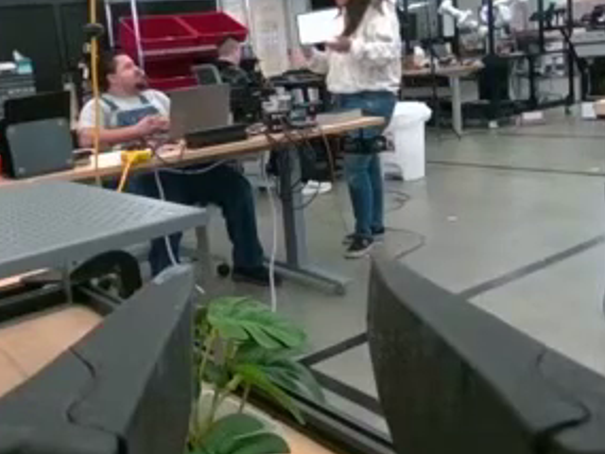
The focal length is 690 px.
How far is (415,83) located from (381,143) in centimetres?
251.7

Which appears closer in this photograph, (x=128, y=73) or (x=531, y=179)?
(x=128, y=73)

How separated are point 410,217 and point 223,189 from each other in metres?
1.391

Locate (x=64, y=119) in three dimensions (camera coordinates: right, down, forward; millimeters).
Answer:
(-809, -363, 2246)

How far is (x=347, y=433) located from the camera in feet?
1.565

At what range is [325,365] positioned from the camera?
8.090ft

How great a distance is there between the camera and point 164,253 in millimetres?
3166

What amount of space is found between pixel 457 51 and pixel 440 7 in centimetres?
36.6

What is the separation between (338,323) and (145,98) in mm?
1216

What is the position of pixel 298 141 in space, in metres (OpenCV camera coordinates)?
(-0.025, -0.356, 2.856)

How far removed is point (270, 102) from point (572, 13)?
3.166m

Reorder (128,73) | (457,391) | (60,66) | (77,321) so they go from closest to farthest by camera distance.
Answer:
(457,391) → (77,321) → (128,73) → (60,66)

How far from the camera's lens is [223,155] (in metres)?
2.705

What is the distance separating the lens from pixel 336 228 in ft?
13.361

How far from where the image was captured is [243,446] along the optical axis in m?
0.345

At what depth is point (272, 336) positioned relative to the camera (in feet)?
1.226

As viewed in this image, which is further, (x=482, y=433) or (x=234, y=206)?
(x=234, y=206)

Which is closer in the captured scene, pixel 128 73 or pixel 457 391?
pixel 457 391

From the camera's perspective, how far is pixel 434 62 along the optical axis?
207.78 inches

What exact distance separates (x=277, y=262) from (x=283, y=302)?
0.385 m

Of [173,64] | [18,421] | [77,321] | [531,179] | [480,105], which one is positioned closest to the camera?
[18,421]

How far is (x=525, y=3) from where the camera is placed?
5.359m

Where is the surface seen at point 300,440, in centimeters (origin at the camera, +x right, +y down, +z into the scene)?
(-0.4, 14.8, 49.9)
